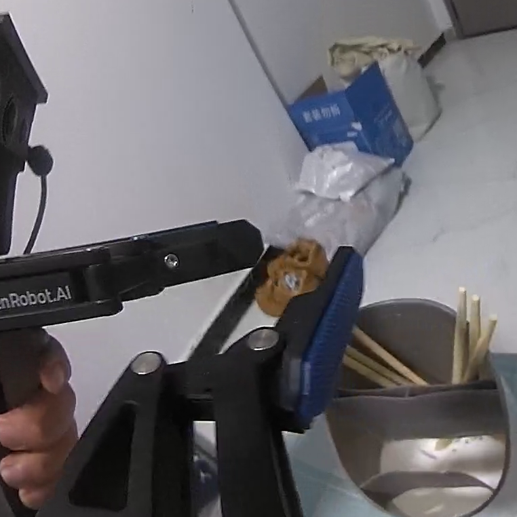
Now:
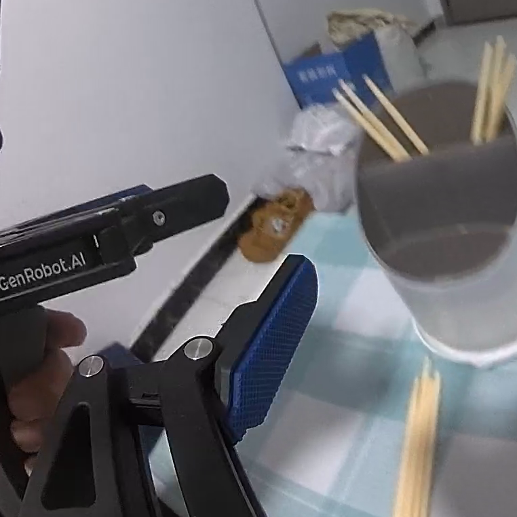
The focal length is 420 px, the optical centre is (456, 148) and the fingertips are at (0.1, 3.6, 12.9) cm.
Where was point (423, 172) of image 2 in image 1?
[409, 404]
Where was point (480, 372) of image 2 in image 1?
out of view
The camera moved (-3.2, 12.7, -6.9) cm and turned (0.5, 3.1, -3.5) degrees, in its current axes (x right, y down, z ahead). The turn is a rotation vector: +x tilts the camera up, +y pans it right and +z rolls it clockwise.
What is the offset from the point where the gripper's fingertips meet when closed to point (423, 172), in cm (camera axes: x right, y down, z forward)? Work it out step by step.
Match in image 1: (409, 404)
Lens distortion: too large to triangulate
Depth by eye ≈ 26.9 cm
Right of the camera = (x - centre x) * depth / focal length = (423 - 456) * 26.9 / 420 = -2.1 cm
Down from the camera = (y - centre y) * depth / focal length = (172 - 148) * 26.9 / 420 = 1.5 cm
From the fingertips = (right, down, depth) - fingertips = (-2.1, 1.5, 26.9) - (0.1, 3.6, 12.9) = (-2.2, -2.1, 14.0) cm
Between the fingers? no
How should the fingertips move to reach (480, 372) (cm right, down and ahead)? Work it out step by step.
Match in image 1: out of view, so can't triangulate
Depth by eye ≈ 27.3 cm
Right of the camera ≈ 1.7 cm
Down from the camera ≈ 16.2 cm
From the fingertips = (right, down, depth) - fingertips = (1.7, 16.2, 27.3) - (0.1, 3.6, 12.9) = (1.6, 12.6, 14.4) cm
Between the fingers? no
